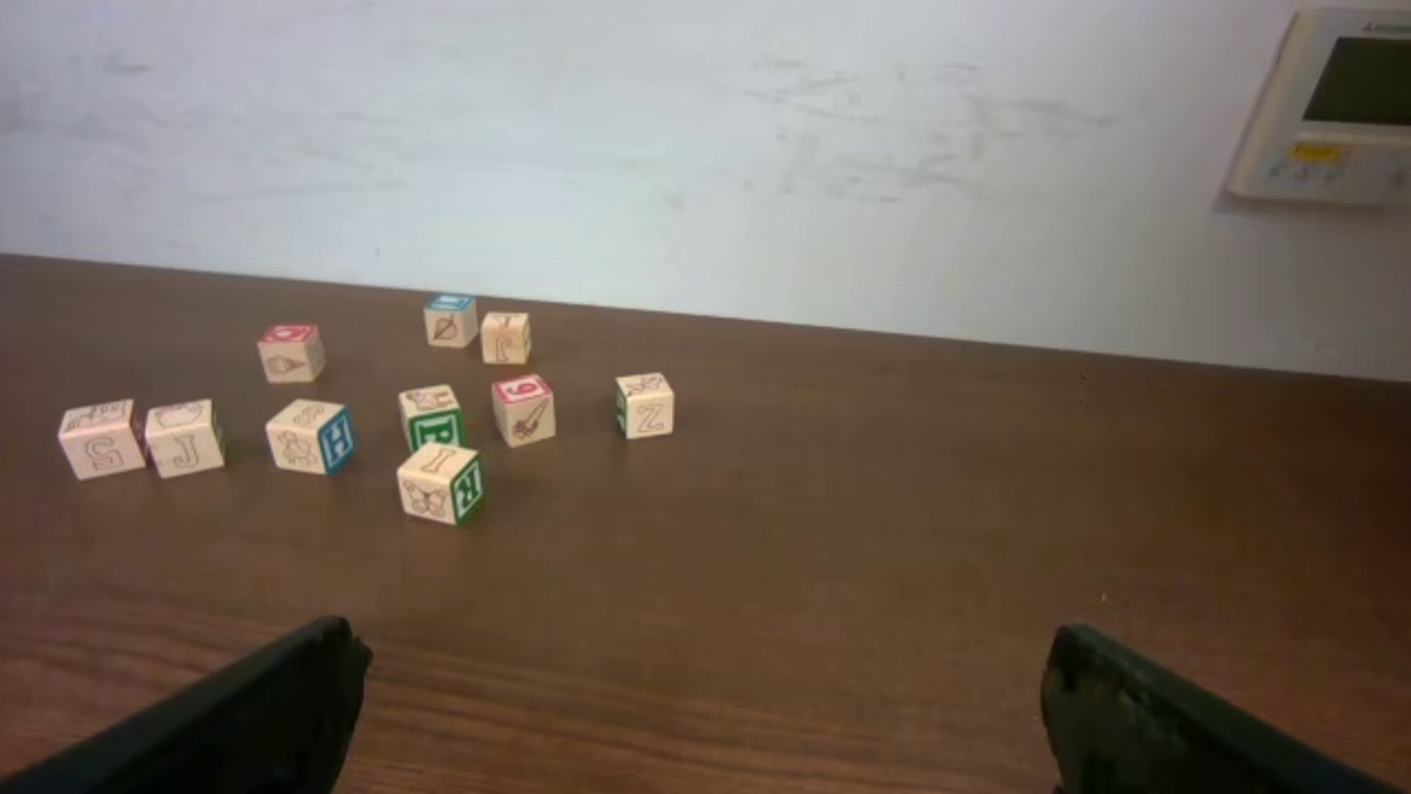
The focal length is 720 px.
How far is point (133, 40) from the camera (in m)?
0.564
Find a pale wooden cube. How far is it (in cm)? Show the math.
Pixel: (184, 437)
Opposite edges: (178, 404), (190, 473)
Span in the image = √((190 − 178)² + (473 − 404)²) = 70 px
True span ≈ 3.9 cm
Depth = focal length × true span ÷ span in the image = 720 × 3.9 ÷ 70 = 40.1 cm
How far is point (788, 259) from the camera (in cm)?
59.9
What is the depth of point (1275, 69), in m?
0.486
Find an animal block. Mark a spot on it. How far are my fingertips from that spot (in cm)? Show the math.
Where the fingertips would meet: pixel (697, 657), depth ≈ 9.5 cm
Animal block: pixel (311, 428), depth ≈ 38.9 cm
Ahead = object depth − fingertip depth = 38.9 − 9.5 = 29.4 cm
Right of the fingertips ≈ -21.1 cm
Down from the fingertips ≈ -1.6 cm
Total distance = √(ahead² + right² + down²) = √(29.4² + (-21.1)² + (-1.6)²) = 36.2 cm
